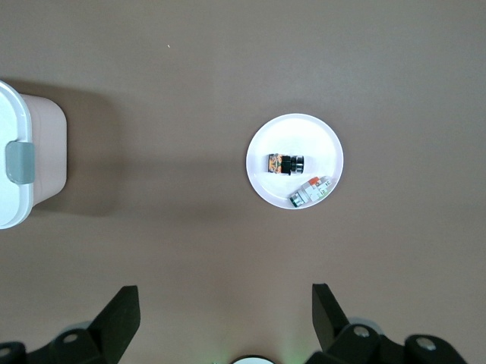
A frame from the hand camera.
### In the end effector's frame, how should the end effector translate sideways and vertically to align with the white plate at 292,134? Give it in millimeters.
right by 106 mm / up by 106 mm

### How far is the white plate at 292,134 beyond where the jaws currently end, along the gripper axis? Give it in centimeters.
approximately 41.2 cm

